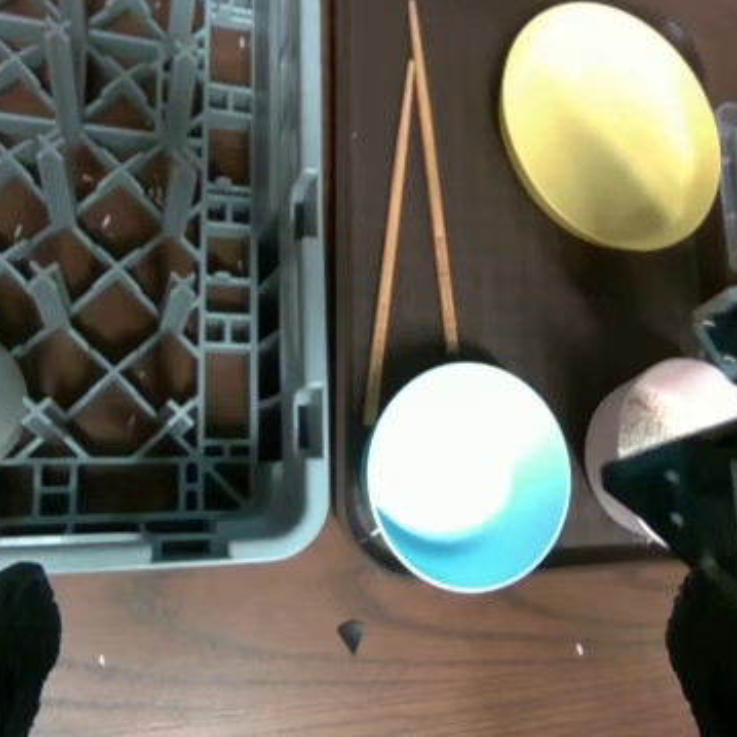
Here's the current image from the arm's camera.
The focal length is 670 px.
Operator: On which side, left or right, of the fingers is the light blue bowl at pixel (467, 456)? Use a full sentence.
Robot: The lateral correction needed for the light blue bowl at pixel (467, 456) is to the right.
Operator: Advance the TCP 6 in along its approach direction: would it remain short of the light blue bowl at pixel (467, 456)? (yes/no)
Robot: yes
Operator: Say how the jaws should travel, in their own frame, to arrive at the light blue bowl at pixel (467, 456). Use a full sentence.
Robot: Measured from the fingertips in the gripper frame, the light blue bowl at pixel (467, 456) lies 2.6 in to the right, 5.8 in down and 10.2 in forward.
